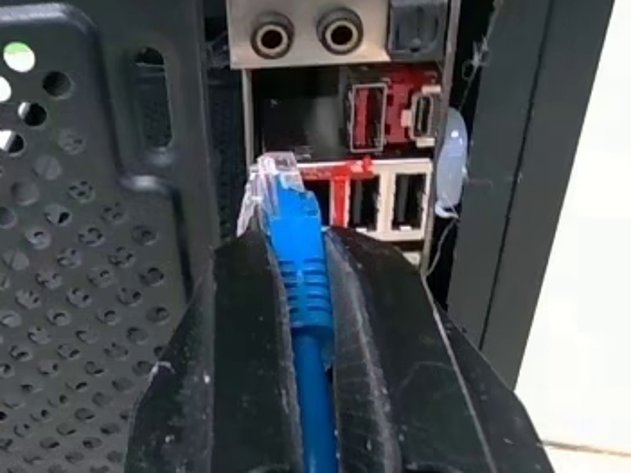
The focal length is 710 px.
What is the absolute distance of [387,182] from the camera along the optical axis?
0.134 m

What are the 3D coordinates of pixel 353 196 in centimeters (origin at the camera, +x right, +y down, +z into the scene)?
(0.7, -0.8, 13.6)

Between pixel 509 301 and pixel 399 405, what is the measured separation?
0.306 feet

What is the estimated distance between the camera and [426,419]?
66 mm

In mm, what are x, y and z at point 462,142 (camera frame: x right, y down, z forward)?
(26, -17, 131)

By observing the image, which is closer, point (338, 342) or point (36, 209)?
point (338, 342)

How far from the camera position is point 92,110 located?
11.5 centimetres

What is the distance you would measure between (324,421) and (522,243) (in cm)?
7.9

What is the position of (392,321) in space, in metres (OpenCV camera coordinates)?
(0.008, 0.008, 0.074)

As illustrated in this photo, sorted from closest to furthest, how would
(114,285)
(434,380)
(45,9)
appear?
(434,380), (45,9), (114,285)

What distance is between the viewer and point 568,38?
0.393 feet

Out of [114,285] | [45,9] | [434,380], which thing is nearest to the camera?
[434,380]

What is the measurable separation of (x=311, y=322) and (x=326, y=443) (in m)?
0.014

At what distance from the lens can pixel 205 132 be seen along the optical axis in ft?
0.389

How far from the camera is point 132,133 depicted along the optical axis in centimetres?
12.0

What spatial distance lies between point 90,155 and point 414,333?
7.2 cm

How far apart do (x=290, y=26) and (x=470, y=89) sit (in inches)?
1.33

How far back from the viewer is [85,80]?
0.366ft

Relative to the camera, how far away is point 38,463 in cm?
17.1

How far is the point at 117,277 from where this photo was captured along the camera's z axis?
13.8cm

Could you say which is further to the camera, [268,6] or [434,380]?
[268,6]

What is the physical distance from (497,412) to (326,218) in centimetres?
7.4
